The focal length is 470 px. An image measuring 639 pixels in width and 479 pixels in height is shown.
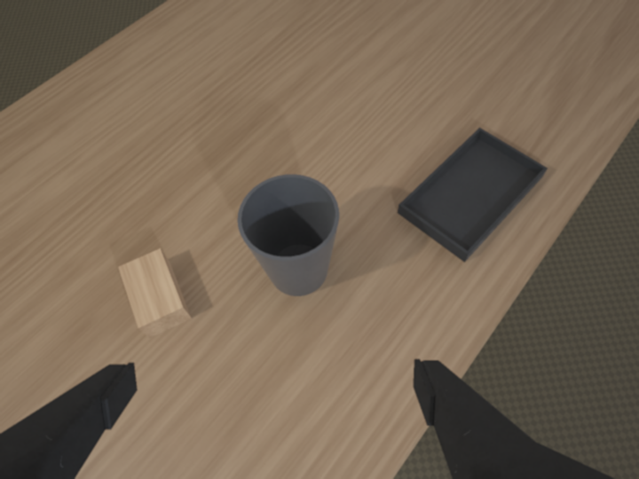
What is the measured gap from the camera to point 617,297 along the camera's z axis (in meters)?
1.344

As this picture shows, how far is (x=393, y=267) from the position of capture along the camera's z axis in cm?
43.6

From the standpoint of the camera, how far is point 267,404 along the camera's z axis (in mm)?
381

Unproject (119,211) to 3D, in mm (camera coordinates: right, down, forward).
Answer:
(-203, -28, 481)

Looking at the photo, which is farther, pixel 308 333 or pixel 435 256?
pixel 435 256

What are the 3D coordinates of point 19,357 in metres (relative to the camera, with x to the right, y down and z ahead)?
(-0.260, 0.102, 0.410)

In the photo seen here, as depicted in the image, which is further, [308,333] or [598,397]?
[598,397]

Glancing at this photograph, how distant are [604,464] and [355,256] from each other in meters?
1.087

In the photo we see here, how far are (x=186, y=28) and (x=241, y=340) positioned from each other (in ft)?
1.418

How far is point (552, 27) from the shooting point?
1.930 feet

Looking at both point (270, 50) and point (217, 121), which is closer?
point (217, 121)

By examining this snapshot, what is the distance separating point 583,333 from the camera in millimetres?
1297

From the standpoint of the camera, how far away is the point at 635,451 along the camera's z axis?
1.149 m

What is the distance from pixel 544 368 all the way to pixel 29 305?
1222 mm

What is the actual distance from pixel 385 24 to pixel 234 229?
344mm

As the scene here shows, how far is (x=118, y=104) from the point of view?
1.827 feet

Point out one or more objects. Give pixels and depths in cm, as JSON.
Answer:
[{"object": "cup", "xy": [290, 231], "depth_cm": 43.0}, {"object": "tray", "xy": [471, 192], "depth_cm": 46.9}, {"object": "block", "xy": [153, 294], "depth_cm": 40.5}]

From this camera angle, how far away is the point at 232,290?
432 mm
